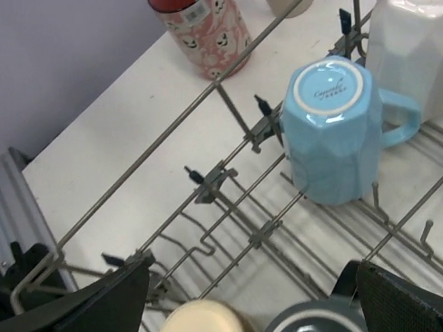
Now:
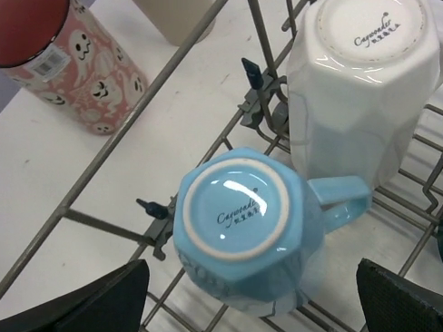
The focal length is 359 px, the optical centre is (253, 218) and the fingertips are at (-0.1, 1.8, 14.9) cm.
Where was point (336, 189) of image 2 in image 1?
[395, 98]
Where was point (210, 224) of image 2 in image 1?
[309, 96]
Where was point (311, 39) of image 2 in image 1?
out of view
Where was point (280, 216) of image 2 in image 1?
[356, 93]
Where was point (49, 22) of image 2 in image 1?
out of view
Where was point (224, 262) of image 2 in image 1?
[316, 116]
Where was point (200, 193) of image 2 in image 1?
[305, 78]
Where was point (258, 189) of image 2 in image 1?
[343, 78]
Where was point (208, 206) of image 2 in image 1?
[310, 86]
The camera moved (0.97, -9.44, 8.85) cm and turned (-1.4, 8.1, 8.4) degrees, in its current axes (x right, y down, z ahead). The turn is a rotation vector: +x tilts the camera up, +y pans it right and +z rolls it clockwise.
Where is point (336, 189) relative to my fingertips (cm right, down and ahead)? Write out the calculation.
Match in image 1: (395, 98)
Lens distortion: small
Without the rotation = (395, 98) rotated by (1.4, -8.1, -8.4) degrees = (322, 78)
Shift in y = 78 − 189 = -111 px
Pixels from centre = 78 − 218 = -140 px
Depth = (focal length × move down − pixels from centre × move ahead) ÷ shift = (359 × (-9.44) − (-140) × 8.85) ÷ (-111) = (-3388.96 − (-1239)) ÷ (-111) = -2149.96 ÷ (-111) = 19.4 cm
Right of the camera = (x − centre x) × depth ÷ focal length = (336 − 253) × 19.4 ÷ 359 = 4.5 cm
Down from the camera = (y − centre y) × depth ÷ focal length = (189 − 218) × 19.4 ÷ 359 = -1.6 cm
From the fingertips = (right, down, depth) − fingertips = (4.5, -1.6, 19.4) − (-0.1, 1.8, 14.9) = (4.6, -3.4, 4.5) cm
Would closing now pinch that exact spot? no
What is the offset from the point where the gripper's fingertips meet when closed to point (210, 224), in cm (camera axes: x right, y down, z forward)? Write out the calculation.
Match in image 1: (309, 96)
Lens distortion: small
Without the rotation = (309, 96) rotated by (1.4, -8.1, -8.4) degrees = (239, 84)
Shift in y = 84 − 224 = -140 px
Pixels from centre = 84 − 218 = -134 px
Depth = (focal length × move down − pixels from centre × move ahead) ÷ shift = (359 × (-9.44) − (-134) × 8.85) ÷ (-140) = (-3388.96 − (-1185.9)) ÷ (-140) = -2203.06 ÷ (-140) = 15.7 cm
Right of the camera = (x − centre x) × depth ÷ focal length = (210 − 253) × 15.7 ÷ 359 = -1.9 cm
Down from the camera = (y − centre y) × depth ÷ focal length = (224 − 218) × 15.7 ÷ 359 = 0.3 cm
From the fingertips = (right, down, depth) − fingertips = (-1.9, 0.3, 15.7) − (-0.1, 1.8, 14.9) = (-1.8, -1.5, 0.8) cm
Would closing now pinch that exact spot? no
